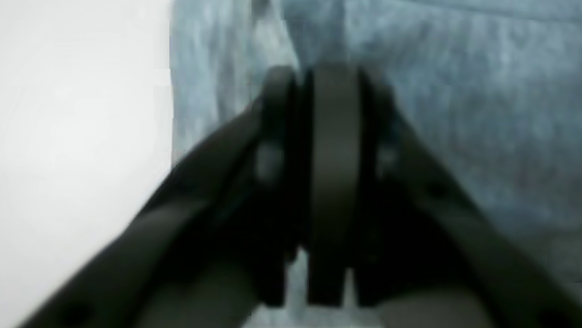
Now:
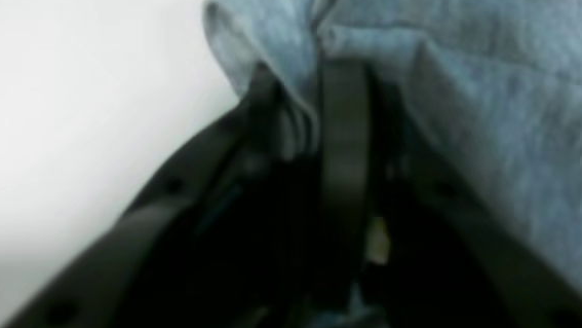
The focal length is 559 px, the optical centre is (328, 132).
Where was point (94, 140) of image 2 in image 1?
out of view
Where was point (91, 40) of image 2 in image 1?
out of view
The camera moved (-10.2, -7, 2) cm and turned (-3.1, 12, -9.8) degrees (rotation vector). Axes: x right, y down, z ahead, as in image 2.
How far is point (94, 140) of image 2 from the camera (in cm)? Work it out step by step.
In image 1: out of view, so can't triangulate
Depth by eye ≈ 12.6 cm
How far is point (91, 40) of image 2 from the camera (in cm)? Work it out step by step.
In image 1: out of view, so can't triangulate
Depth by eye ≈ 12.3 cm
